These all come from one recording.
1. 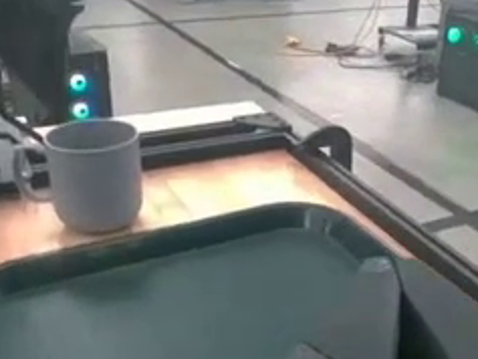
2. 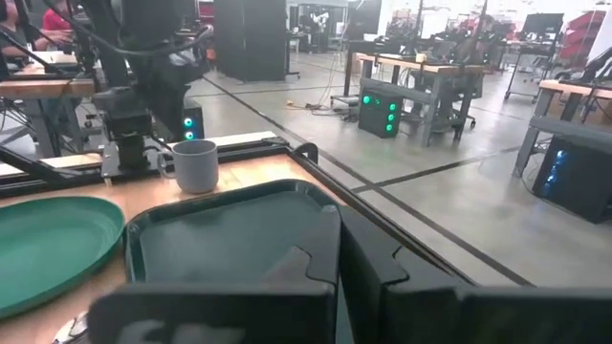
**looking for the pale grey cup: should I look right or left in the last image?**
left

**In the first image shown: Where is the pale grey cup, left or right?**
left

